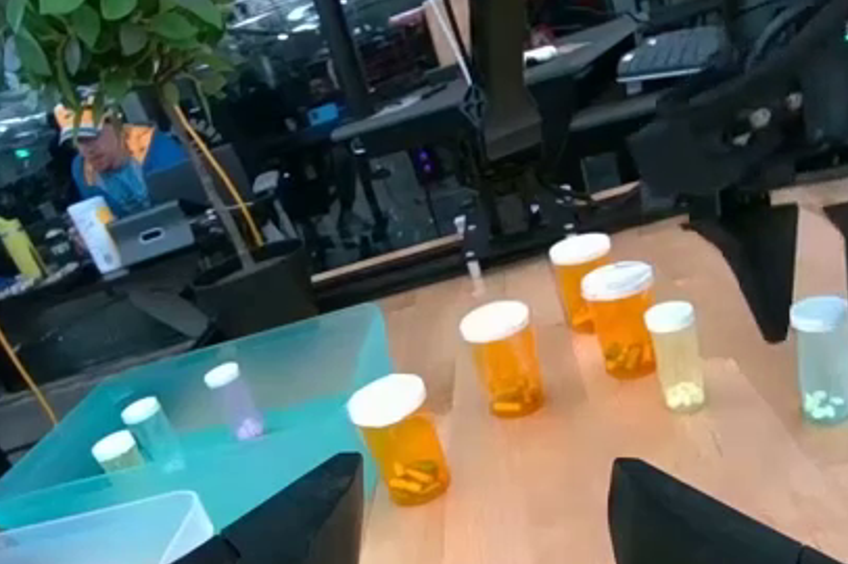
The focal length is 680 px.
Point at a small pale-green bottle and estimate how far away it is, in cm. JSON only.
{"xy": [819, 358], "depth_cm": 33.0}
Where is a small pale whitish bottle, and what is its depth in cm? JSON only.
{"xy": [669, 354], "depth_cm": 37.2}
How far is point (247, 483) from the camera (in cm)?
39.5
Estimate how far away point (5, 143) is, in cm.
275.7
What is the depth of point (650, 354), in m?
0.43
